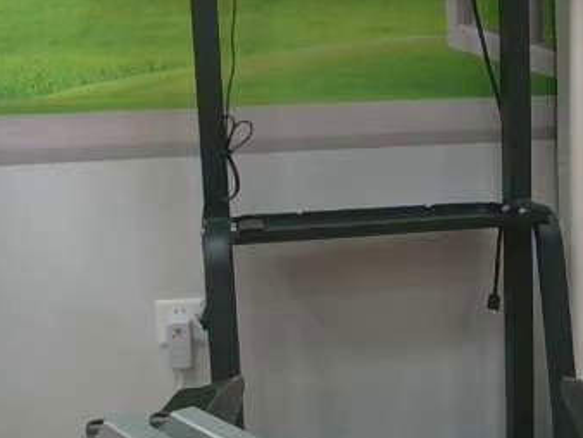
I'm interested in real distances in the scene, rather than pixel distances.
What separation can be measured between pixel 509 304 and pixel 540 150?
1.021ft

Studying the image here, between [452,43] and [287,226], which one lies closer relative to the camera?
[287,226]

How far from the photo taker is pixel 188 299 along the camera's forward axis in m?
1.255

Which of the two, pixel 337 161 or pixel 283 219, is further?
pixel 337 161

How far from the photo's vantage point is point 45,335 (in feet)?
4.117

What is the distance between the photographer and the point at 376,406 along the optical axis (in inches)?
50.67

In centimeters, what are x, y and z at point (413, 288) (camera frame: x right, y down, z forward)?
(23.3, 13.4, 126.8)

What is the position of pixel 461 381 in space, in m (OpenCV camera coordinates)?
(0.334, 0.322, 1.290)

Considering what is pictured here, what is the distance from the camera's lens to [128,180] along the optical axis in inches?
48.38

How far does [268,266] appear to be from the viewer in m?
1.250

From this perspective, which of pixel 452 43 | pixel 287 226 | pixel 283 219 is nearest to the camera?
pixel 287 226

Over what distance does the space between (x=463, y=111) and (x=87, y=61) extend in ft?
2.206

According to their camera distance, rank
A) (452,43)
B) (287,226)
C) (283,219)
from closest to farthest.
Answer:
(287,226)
(283,219)
(452,43)

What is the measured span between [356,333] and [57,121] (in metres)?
0.652

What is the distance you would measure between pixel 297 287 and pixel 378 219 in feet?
1.016

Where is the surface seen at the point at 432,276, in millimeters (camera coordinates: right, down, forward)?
(269, 111, 1267)

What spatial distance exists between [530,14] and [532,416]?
0.743 metres

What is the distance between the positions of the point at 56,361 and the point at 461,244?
0.774 metres

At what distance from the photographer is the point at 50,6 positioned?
1.190m

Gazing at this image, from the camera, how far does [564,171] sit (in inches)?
45.45

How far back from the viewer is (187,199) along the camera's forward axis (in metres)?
1.238

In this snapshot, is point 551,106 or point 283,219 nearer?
point 283,219

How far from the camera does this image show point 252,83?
121.8cm
